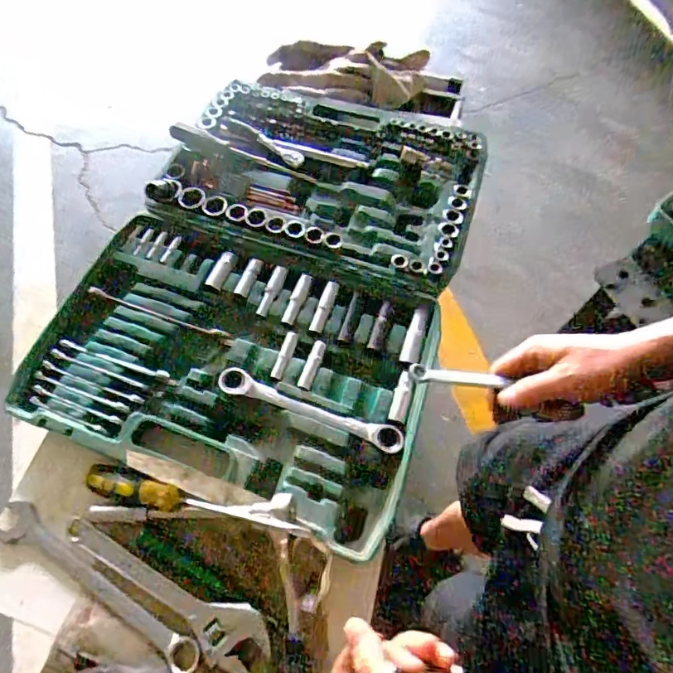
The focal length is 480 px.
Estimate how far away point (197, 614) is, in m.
0.47
